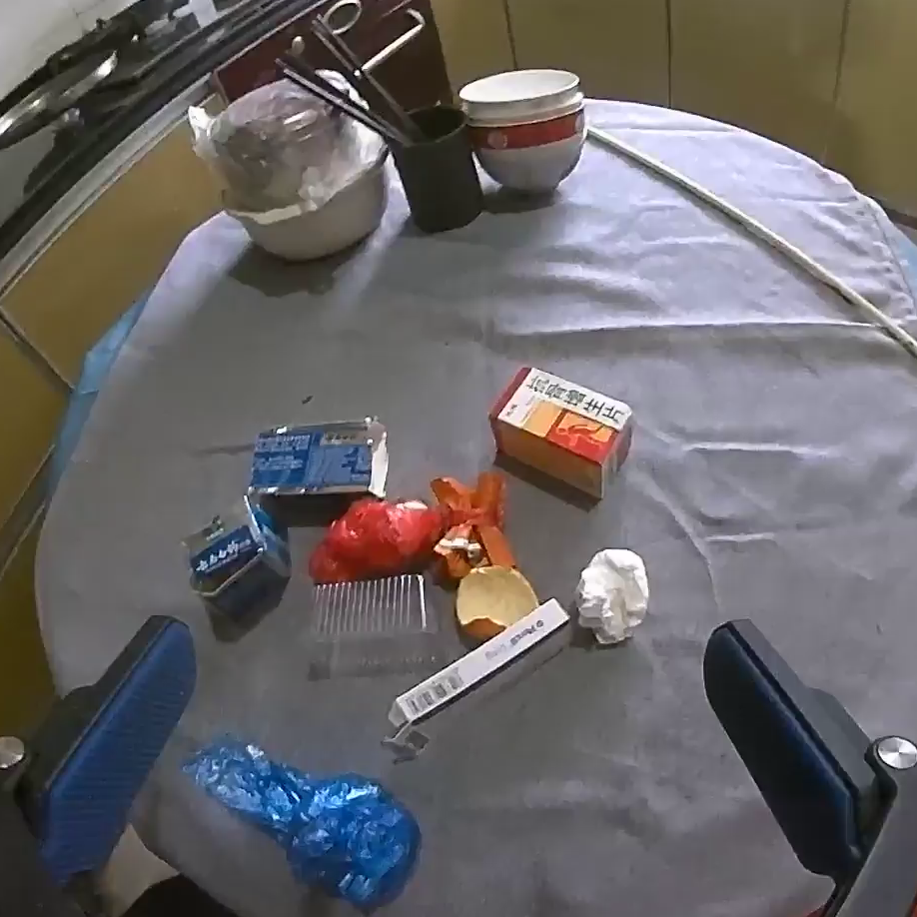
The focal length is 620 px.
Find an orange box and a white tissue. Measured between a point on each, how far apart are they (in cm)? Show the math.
Orange box: at (560, 428), depth ≈ 38.0 cm
White tissue: at (610, 594), depth ≈ 33.6 cm
Gap in the image plane ≈ 9.9 cm
Depth gap = 38.0 − 33.6 = 4.4 cm
Total distance = √(gap in the image plane² + depth gap²) = √(9.9² + 4.4²) = 10.8 cm
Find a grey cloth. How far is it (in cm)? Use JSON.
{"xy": [798, 486], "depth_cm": 37.0}
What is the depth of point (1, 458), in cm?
60.1
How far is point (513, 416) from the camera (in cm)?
39.2
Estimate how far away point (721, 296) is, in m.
0.471
